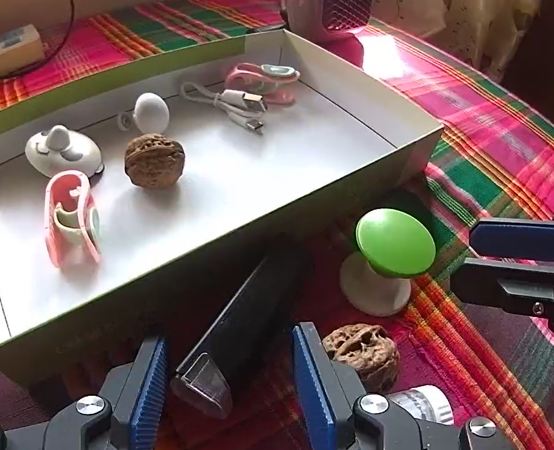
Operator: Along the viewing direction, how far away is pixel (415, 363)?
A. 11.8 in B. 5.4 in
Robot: B
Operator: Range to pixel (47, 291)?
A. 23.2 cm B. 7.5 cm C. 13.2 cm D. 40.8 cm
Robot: C
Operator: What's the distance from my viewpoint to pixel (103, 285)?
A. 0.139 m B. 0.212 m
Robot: A
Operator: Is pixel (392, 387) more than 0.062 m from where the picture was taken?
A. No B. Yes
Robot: B
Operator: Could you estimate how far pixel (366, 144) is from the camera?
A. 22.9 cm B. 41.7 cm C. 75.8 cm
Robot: A
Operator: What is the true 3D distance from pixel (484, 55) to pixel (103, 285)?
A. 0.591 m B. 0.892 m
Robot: B
